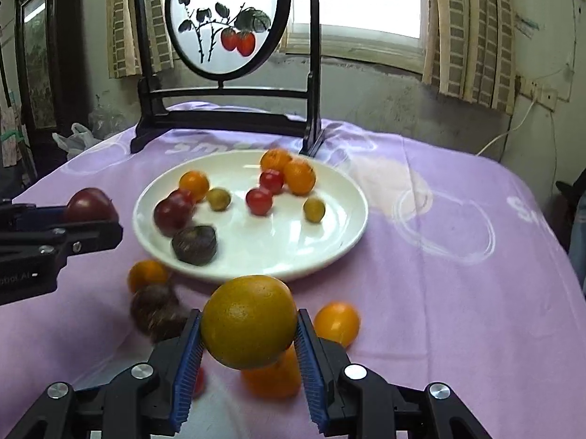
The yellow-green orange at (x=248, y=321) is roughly 37 mm across.
